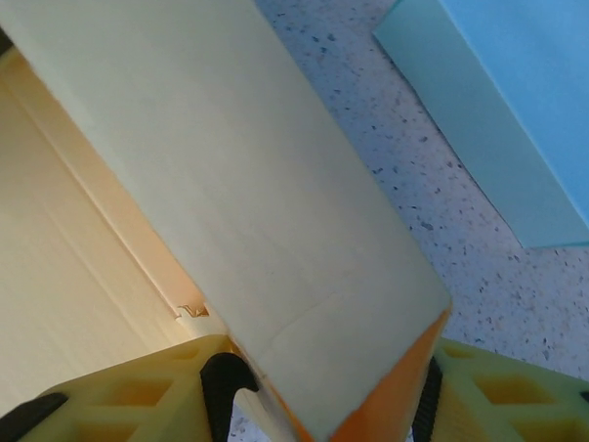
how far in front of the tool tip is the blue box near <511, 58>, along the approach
That'd be 12.2 cm.

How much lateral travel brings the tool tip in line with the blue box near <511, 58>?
Roughly 9.0 cm right.

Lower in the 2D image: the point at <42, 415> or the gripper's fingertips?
The point at <42, 415> is lower in the 2D image.

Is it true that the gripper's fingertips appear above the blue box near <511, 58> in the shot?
No.

